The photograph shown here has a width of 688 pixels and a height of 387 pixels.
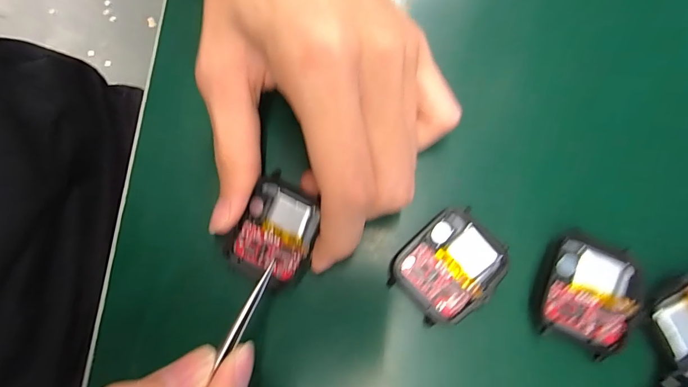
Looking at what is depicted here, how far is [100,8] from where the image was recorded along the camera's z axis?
1069 millimetres

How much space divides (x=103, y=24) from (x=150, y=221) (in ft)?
3.96

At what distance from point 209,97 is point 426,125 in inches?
3.63

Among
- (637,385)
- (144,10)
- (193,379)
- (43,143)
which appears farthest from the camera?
(144,10)

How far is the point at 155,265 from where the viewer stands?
0.17 m

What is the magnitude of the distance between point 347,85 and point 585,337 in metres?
0.14

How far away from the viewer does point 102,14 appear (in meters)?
1.07

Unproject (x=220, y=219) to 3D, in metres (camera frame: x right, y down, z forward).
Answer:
(-0.053, 0.011, 0.158)

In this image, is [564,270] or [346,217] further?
[564,270]

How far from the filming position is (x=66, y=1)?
108.7 cm

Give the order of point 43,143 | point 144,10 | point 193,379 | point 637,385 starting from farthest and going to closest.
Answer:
point 144,10 > point 43,143 > point 637,385 > point 193,379

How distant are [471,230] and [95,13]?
4.324 ft

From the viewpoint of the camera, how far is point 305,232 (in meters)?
0.16

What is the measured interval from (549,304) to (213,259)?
0.497ft

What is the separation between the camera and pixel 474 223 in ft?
0.53

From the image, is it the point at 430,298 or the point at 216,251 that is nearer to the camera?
the point at 430,298

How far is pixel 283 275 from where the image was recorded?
0.533 feet

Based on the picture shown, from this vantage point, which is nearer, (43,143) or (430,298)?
(430,298)

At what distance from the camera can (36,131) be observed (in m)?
0.27

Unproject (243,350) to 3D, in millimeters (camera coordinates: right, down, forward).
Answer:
(-34, 54, 127)

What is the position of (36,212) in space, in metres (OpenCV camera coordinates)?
(-0.228, 0.014, 0.276)

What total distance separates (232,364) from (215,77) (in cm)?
10.6

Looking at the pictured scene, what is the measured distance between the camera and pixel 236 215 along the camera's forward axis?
0.519 ft
